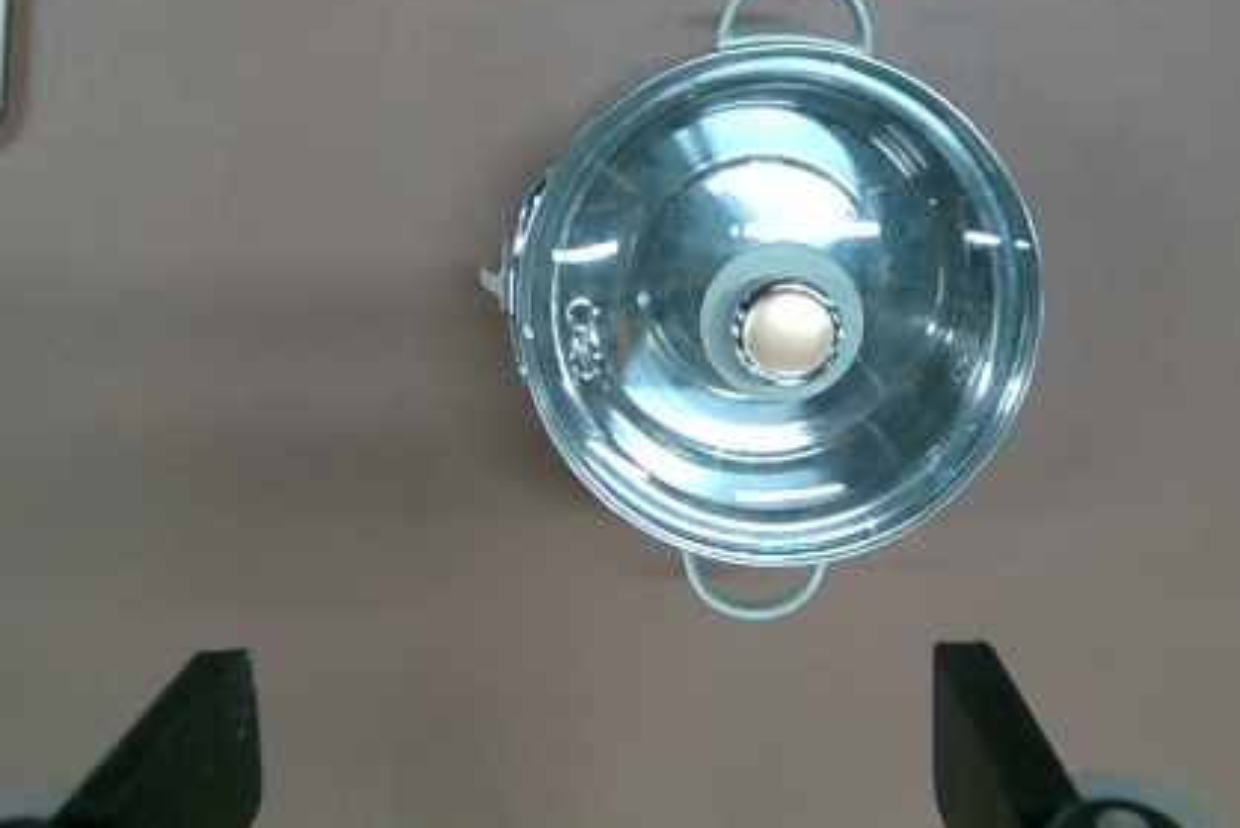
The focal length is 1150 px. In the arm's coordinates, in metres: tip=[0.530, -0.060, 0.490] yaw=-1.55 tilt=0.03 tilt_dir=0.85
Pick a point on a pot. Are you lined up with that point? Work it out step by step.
Pot: pixel (766, 286)
Where the gripper would land: (663, 282)
Error right in the image ≈ 0.045 m
Error up in the image ≈ 0.013 m
Image right, in the arm's axes = (cos(yaw), sin(yaw)) = (cos(-1.55), sin(-1.55)) = (0.021, -1.000)
Image up, in the arm's axes = (-sin(yaw), cos(yaw)) = (1.000, 0.021)
Move = error right × image right + error up × image up = 0.045 × (0.021, -1.000) + 0.013 × (1.000, 0.021) = (0.014, -0.045) m
Goal = tip + move = (0.530, -0.060) + (0.014, -0.045) = (0.544, -0.105) m
Distance to move = √(0.014² + (-0.045)²) = 0.047 m
Lined up (within 0.02 m)? 0.047 ≥ 0.02, so no
